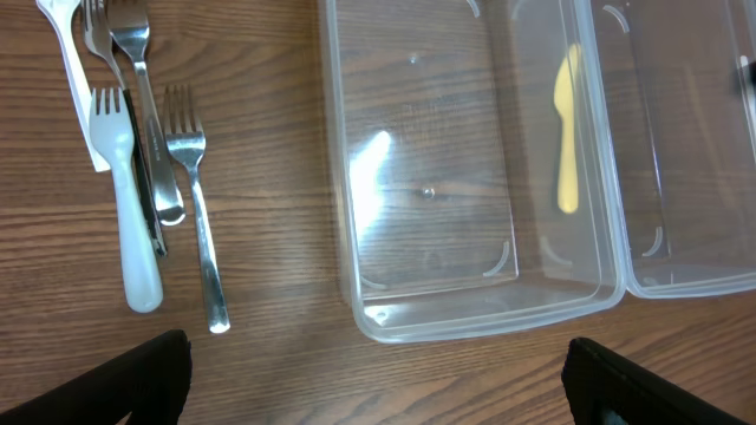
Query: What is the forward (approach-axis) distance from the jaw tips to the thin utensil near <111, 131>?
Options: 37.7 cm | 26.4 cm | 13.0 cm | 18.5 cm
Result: 18.5 cm
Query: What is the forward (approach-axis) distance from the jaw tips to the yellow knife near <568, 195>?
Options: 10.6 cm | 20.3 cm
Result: 20.3 cm
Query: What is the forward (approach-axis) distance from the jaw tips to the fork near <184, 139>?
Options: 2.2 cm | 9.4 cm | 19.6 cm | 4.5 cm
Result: 19.6 cm
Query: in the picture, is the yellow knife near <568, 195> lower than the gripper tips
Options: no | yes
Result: no
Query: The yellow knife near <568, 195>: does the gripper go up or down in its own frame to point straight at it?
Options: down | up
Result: down
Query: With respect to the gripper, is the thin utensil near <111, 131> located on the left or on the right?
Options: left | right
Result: left
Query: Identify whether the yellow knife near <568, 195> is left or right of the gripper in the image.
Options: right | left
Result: right
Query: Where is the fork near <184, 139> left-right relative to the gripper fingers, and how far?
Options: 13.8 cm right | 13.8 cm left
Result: 13.8 cm left
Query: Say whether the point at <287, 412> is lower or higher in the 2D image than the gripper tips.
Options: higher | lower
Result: lower
